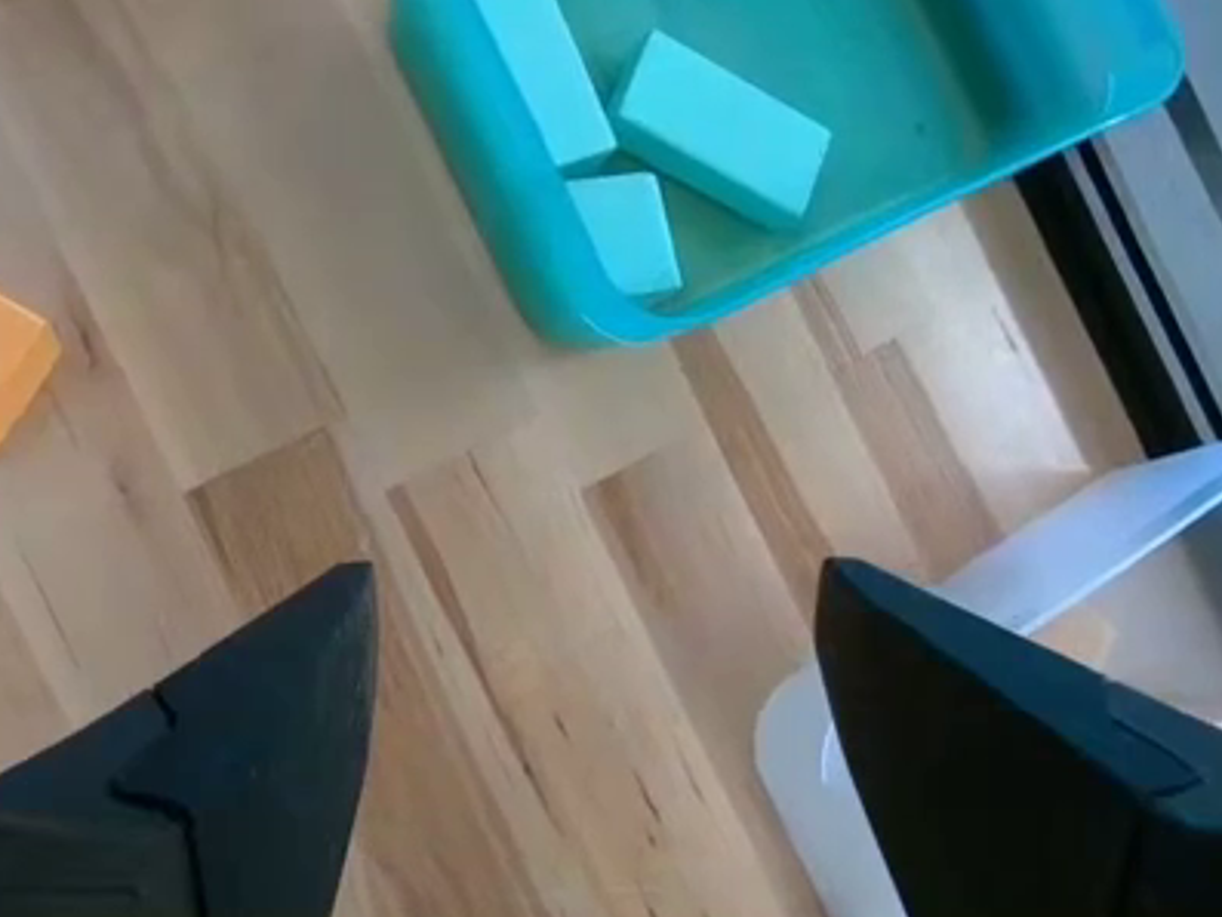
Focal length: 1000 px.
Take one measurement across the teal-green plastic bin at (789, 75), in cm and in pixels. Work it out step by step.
Real span ≈ 19.3 cm
Edges: (423, 110), (1155, 110)
Span in pixels = 1155 - 423 = 732 px
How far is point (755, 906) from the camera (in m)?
0.268
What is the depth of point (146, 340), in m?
0.237
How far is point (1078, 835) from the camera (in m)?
0.065
